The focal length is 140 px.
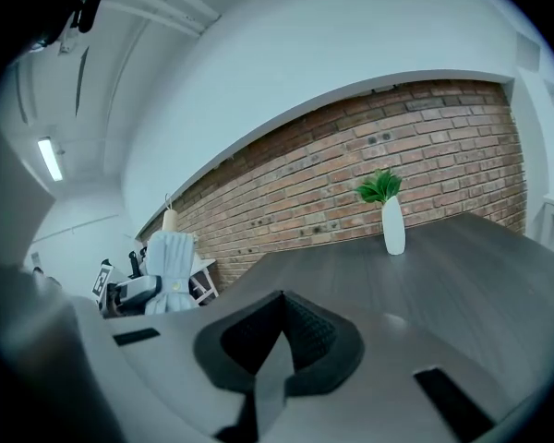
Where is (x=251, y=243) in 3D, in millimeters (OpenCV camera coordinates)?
(-181, 154, 978)

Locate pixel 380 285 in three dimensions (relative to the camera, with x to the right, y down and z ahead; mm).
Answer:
(288, 179, 312)

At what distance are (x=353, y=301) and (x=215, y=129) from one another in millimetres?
1037

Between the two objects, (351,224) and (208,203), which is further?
(208,203)

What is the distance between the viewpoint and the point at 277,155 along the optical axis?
0.740 m

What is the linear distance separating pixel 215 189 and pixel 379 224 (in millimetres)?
1091

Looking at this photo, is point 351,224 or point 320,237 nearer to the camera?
point 351,224

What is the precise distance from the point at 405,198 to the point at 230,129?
968 mm

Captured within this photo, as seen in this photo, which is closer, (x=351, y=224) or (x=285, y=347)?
(x=285, y=347)

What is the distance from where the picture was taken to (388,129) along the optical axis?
1.542 ft

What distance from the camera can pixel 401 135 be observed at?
1.474 ft

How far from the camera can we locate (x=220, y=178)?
0.966 m

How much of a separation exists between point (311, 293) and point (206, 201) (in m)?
1.057

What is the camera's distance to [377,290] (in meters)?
0.303

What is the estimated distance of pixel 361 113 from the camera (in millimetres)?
500

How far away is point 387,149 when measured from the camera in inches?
19.60

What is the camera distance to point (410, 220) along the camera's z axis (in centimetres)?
52.0

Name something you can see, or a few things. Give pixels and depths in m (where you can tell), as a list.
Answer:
- vase (391, 221): 0.387 m
- umbrella (174, 268)
